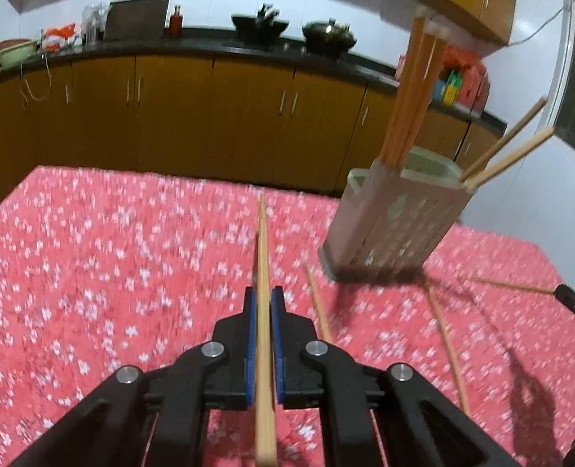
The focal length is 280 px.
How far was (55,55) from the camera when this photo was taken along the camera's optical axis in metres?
0.784

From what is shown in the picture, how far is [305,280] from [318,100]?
115.2cm

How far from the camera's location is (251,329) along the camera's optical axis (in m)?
0.084

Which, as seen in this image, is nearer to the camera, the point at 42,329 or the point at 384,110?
the point at 42,329

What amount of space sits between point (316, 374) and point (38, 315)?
0.811 ft

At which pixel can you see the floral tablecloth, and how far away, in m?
[85, 249], 0.232 m

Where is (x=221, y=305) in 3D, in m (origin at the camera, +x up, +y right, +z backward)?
(-0.064, -0.058, -0.234)

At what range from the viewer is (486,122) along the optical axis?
4.647 ft

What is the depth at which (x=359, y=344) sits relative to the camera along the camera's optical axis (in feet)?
0.770

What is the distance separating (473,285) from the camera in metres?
0.342

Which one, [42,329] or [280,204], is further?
[280,204]

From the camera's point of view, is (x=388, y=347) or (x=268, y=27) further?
(x=268, y=27)

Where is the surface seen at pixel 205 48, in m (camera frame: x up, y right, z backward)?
(0.803, -0.336, -0.963)

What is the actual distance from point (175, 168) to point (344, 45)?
3.714 feet

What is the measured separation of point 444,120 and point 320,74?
0.798 m

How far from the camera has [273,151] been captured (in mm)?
1355

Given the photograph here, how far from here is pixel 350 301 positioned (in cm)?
27.3

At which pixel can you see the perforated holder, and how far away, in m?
(391, 222), 0.242 m

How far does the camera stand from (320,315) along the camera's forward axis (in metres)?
0.250
